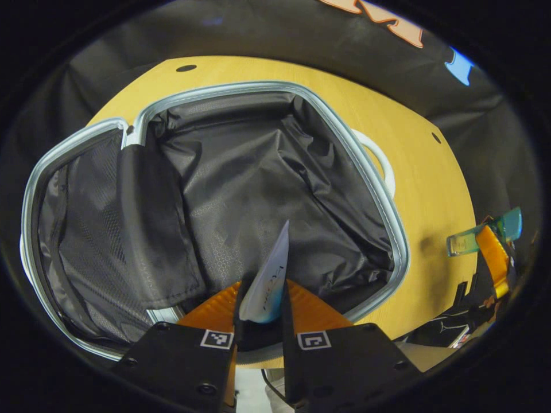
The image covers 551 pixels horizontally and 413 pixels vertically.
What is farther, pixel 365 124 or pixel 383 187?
pixel 365 124

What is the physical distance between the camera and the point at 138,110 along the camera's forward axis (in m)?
0.221

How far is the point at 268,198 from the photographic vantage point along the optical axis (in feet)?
0.669

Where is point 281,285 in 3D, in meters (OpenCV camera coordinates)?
(0.005, 0.070, 0.130)

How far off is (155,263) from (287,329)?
9.9 centimetres

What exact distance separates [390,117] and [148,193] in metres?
0.555

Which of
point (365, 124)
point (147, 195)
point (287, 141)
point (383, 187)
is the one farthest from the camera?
point (365, 124)

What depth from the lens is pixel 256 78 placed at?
0.310 m

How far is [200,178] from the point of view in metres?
0.187

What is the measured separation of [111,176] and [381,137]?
0.462m

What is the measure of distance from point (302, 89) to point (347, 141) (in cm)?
11.5

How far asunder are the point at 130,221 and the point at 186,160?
11.3 cm

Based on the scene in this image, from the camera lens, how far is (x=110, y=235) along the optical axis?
0.113 metres

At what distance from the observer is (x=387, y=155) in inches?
11.98

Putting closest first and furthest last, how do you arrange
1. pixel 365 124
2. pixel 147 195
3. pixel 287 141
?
pixel 147 195 → pixel 287 141 → pixel 365 124

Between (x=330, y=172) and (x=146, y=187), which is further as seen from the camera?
(x=330, y=172)

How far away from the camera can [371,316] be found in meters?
0.194

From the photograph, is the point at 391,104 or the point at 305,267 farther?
the point at 391,104

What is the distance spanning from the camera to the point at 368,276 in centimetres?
17.1

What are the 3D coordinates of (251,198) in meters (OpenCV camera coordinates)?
(-0.026, -0.010, 0.198)

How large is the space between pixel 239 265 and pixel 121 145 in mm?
184

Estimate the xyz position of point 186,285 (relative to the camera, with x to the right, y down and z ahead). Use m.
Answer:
(-0.066, 0.067, 0.113)

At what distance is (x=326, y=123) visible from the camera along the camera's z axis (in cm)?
20.4
